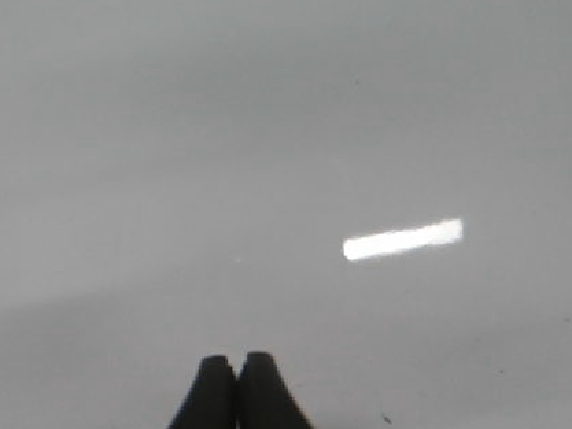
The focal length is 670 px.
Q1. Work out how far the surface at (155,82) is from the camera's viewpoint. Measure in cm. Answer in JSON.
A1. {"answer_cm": 20.9}

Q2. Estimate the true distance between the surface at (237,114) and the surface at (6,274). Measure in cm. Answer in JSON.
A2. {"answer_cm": 9.1}

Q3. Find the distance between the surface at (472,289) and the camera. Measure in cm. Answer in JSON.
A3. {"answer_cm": 20.9}

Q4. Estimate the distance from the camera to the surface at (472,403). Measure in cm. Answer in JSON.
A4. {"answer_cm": 20.8}

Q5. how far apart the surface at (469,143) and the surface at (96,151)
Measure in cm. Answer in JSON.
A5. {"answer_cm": 11.5}

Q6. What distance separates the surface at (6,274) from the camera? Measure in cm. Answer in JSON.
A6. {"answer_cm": 21.1}

